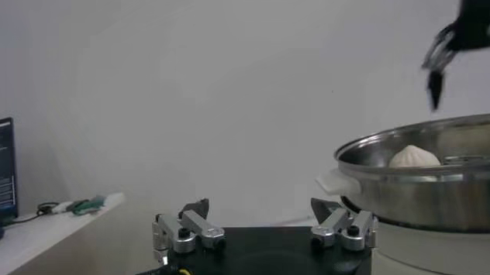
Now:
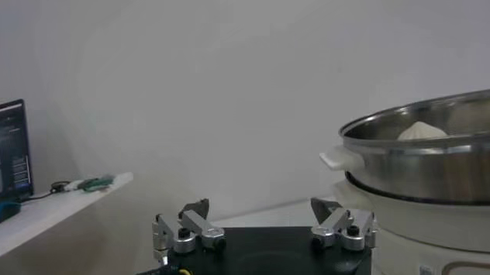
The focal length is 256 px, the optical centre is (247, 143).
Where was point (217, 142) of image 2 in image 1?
[211, 161]
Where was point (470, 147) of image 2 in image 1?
[462, 176]
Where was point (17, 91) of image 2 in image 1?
[6, 109]
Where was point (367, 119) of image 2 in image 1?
[360, 142]
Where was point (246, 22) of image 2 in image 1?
[241, 45]
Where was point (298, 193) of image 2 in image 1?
[292, 213]
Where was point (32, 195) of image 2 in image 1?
[16, 218]
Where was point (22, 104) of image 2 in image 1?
[10, 123]
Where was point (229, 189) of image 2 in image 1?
[222, 209]
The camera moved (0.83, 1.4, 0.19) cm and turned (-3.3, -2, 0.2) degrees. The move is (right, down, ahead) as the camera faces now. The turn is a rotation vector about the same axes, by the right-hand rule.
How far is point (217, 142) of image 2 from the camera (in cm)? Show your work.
Match in image 1: (211, 161)
Lens distortion: small
With the camera's turn undone = (211, 161) rotated by (3.3, 2, -0.2) degrees = (220, 146)
Shift in y = 146 - 142 = 4 px, too small to triangulate
Depth by eye ≈ 70.5 cm
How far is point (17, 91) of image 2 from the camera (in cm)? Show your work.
Match in image 1: (6, 109)
Lens distortion: small
With the camera's turn undone = (6, 109) rotated by (3.3, 2, -0.2) degrees = (20, 96)
Shift in y = 96 - 91 = 5 px, too small to triangulate
Depth by eye ≈ 73.6 cm
